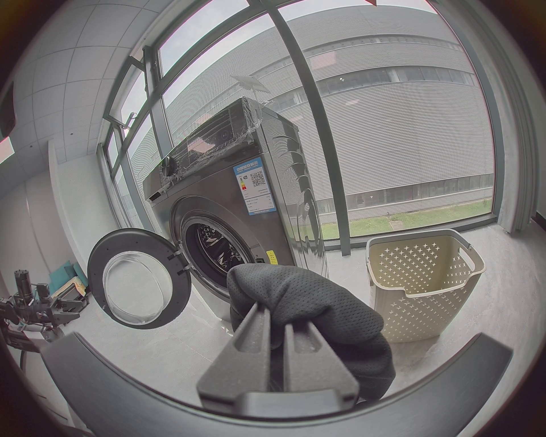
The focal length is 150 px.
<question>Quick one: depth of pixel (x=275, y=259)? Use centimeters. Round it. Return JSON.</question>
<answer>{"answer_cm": 35}</answer>
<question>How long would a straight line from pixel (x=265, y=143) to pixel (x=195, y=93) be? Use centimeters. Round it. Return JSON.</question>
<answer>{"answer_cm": 145}</answer>
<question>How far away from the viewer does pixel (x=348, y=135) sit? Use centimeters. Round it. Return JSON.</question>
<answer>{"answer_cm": 80}</answer>
